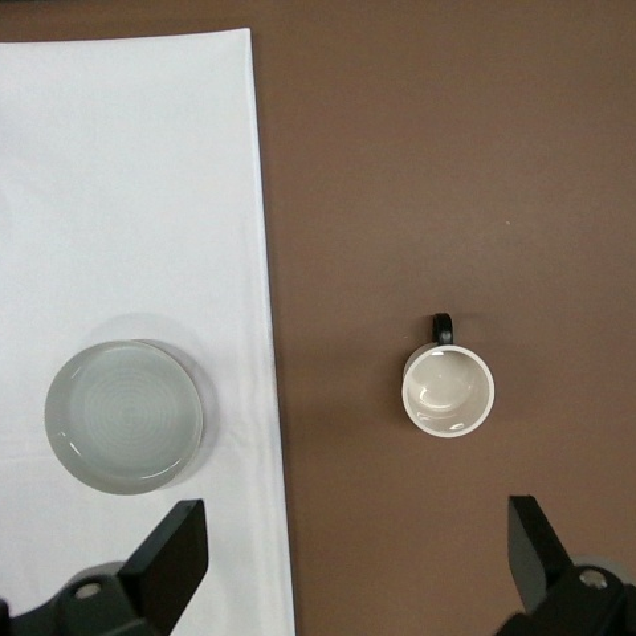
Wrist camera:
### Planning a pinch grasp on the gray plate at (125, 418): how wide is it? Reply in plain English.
The gray plate at (125, 418) is roughly 185 mm across.

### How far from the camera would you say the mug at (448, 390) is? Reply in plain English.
The mug at (448, 390) is at a depth of 606 mm.

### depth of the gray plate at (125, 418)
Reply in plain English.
The distance from the camera to the gray plate at (125, 418) comes out to 605 mm.

